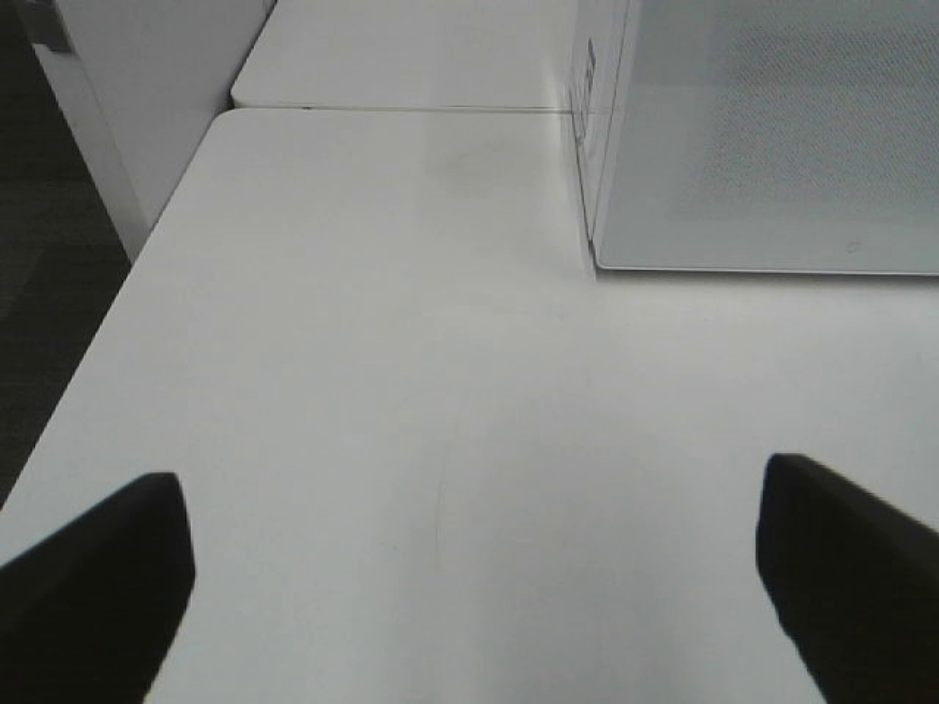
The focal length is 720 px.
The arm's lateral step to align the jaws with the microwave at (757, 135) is 0.182 m to the right.
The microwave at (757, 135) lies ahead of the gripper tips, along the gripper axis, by 0.351 m.
